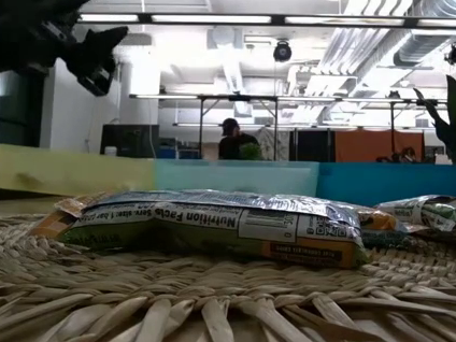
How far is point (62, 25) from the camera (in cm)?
41.7
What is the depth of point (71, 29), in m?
0.443
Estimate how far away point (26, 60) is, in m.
0.388
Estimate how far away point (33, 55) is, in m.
0.378
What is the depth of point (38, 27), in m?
0.388
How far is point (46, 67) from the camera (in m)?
0.396
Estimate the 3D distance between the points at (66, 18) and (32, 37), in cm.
6.8
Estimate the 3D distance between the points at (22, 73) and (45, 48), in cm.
4.7
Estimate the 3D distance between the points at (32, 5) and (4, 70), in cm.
12.7
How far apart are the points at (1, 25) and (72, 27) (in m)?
0.084
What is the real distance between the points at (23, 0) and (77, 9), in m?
0.112
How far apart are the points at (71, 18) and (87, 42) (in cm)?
6.5
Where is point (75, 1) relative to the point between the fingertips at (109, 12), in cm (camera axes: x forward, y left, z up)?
-2.3, 2.2, 0.1
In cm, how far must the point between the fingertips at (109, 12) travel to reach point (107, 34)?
3.5
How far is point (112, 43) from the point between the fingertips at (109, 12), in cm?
3.6
